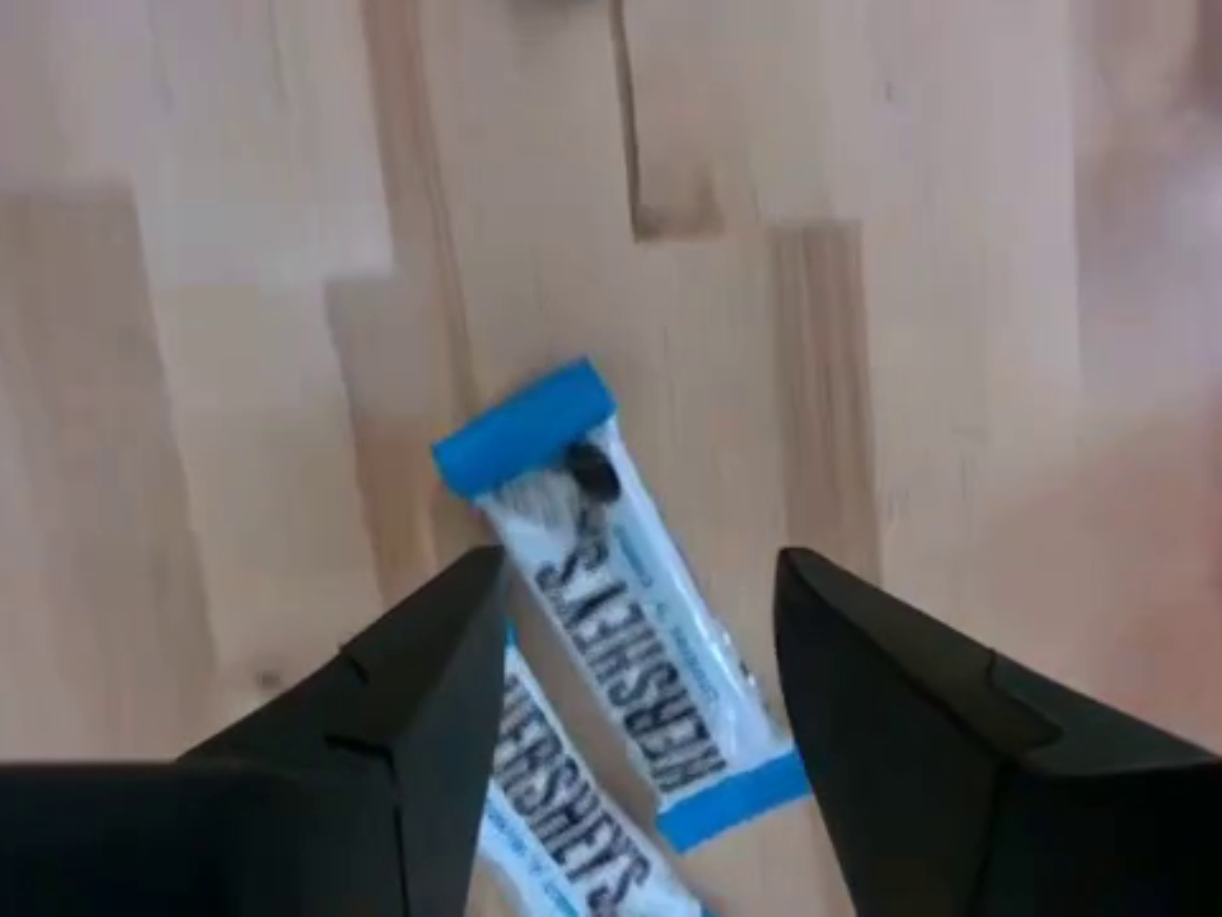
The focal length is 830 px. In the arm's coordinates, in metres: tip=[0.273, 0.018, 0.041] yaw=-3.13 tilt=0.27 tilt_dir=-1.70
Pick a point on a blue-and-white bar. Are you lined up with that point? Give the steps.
Blue-and-white bar: pixel (619, 620)
Spot straight below the gripper: (631, 534)
Gap right in the picture ≈ -0.001 m
Gap up in the picture ≈ -0.017 m
Picture right, in the arm's axes = (cos(yaw), sin(yaw)) = (cos(-3.13), sin(-3.13)) = (-1.000, -0.012)
Picture up, in the arm's axes = (-sin(yaw), cos(yaw)) = (0.012, -1.000)
Move = gap right * picture right + gap up * picture up = -0.001 * (-1.000, -0.012) + (-0.017) * (0.012, -1.000) = (0.001, 0.017) m
Goal = tip + move = (0.273, 0.018) + (0.001, 0.017) = (0.274, 0.035) m
Length of the move = sqrt(0.001^2 + 0.017^2) = 0.017 m
Lined up (within 0.02 m)? 0.017 < 0.02, so yes
